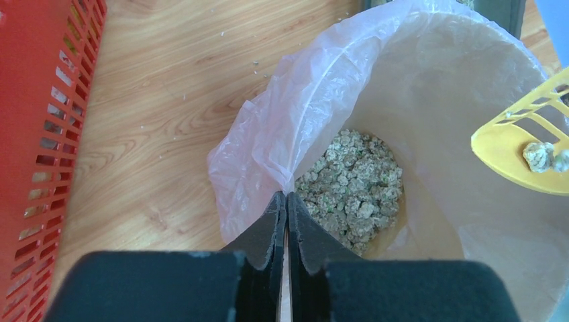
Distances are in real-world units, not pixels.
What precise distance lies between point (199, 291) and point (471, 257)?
29.0 centimetres

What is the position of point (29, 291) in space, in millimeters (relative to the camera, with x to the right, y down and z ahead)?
(-240, 118, 265)

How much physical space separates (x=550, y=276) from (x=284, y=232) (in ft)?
0.730

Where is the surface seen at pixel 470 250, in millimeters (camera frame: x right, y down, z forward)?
(163, 78, 259)

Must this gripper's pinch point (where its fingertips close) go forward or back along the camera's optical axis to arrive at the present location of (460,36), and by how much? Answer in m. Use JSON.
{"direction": "forward", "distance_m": 0.053}

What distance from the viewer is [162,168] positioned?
36.1 cm

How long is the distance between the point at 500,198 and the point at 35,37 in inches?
15.19

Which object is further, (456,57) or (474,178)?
(474,178)

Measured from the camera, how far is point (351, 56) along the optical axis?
15.9cm

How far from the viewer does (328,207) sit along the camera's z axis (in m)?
0.365

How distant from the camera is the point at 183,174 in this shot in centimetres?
36.8

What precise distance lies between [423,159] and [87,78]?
0.385 metres

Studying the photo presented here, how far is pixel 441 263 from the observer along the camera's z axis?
33 millimetres

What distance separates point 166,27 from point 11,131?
23.6 centimetres

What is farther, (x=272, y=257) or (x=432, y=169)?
(x=432, y=169)

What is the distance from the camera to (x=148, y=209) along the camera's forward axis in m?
0.355

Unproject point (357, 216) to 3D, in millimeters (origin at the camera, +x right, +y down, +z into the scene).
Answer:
(83, 65, 359)

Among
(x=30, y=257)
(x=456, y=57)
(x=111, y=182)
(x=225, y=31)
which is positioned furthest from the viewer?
(x=225, y=31)

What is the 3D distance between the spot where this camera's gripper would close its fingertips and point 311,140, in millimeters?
32

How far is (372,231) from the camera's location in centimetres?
35.7

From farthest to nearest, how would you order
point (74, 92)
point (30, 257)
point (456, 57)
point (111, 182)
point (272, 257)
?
point (111, 182)
point (74, 92)
point (30, 257)
point (456, 57)
point (272, 257)

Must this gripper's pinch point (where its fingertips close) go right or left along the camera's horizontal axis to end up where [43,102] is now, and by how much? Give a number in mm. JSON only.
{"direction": "left", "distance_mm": 196}

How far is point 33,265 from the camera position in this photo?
26.3 centimetres

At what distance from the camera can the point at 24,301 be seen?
0.849 ft

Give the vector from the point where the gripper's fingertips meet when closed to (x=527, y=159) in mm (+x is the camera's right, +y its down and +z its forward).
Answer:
(137, -20, 14)

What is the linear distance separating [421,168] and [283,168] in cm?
24.7

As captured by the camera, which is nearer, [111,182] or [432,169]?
[432,169]
